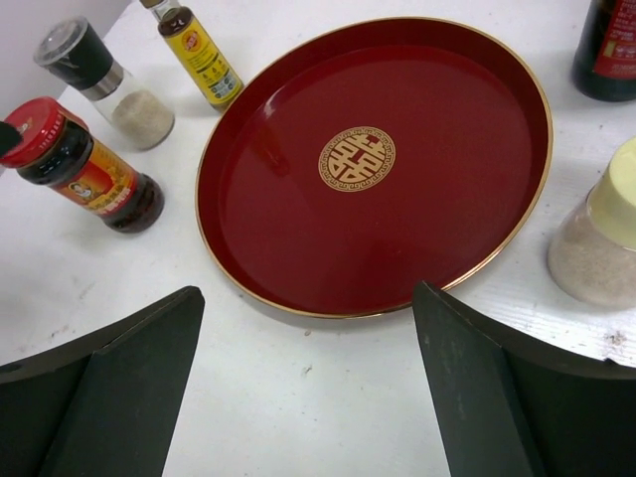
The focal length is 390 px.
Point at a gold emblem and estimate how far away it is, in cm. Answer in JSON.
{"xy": [359, 158], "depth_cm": 34.8}
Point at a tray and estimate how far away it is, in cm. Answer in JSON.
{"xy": [379, 163], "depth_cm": 33.8}
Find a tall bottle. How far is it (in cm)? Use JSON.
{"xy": [220, 83], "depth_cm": 40.5}
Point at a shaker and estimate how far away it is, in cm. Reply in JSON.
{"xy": [72, 50], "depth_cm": 34.7}
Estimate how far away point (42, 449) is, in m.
0.065
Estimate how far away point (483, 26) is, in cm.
37.1
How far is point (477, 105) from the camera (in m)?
0.331
